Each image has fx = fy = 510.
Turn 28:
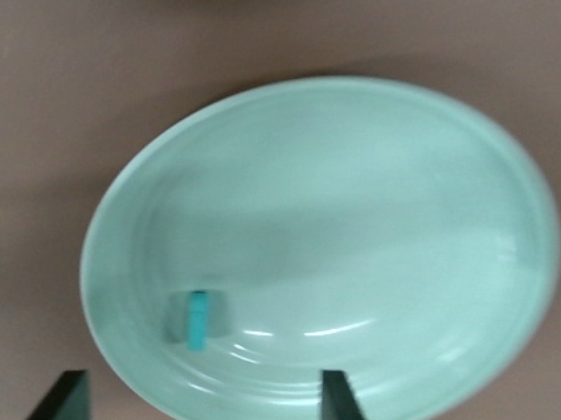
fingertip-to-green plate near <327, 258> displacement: 52 millimeters right / 28 millimeters up / 74 millimeters forward
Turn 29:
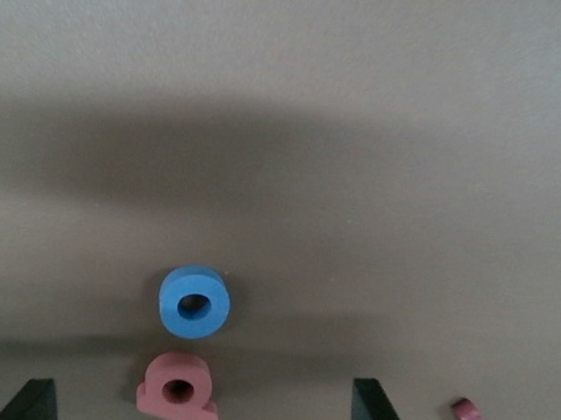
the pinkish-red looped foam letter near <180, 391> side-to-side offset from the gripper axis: 11 millimeters left
